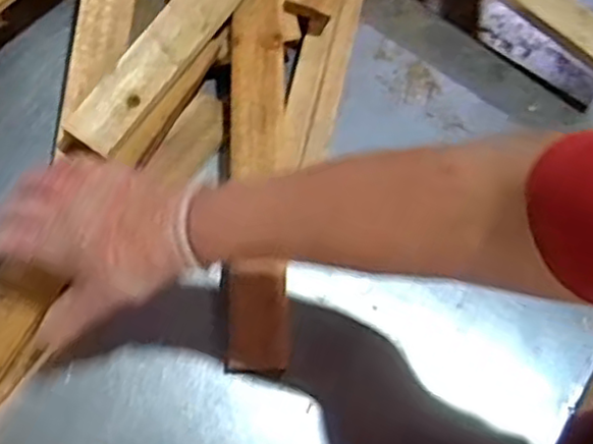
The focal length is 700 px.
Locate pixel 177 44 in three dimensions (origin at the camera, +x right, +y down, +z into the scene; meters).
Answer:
(-0.112, -0.167, 0.638)

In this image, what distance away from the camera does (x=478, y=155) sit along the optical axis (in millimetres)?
396

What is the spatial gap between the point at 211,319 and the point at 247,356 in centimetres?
4.4

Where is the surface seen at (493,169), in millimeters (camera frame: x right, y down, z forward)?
(105, -29, 385)

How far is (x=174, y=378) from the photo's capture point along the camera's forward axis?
58.7cm

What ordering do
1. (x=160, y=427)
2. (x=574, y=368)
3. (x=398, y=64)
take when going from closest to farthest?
1. (x=160, y=427)
2. (x=574, y=368)
3. (x=398, y=64)

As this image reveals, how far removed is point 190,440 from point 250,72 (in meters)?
0.34

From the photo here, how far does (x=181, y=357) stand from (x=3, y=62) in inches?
13.78

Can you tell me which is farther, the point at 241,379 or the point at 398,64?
the point at 398,64

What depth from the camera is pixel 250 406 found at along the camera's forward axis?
1.949ft

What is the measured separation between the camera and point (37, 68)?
68.0 cm

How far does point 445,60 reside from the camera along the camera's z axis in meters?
0.77

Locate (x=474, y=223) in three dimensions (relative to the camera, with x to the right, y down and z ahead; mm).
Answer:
(95, 0, 389)

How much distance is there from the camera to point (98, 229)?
1.599 feet

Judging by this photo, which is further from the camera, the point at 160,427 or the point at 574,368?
the point at 574,368

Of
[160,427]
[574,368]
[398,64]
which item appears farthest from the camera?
[398,64]

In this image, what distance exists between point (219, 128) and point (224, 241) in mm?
236

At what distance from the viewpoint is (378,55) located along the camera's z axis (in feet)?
2.48

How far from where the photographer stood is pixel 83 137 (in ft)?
1.94

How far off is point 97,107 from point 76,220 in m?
0.15

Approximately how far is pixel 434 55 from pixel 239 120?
0.26 meters

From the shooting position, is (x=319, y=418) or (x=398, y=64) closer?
(x=319, y=418)

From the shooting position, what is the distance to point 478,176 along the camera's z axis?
1.264 ft
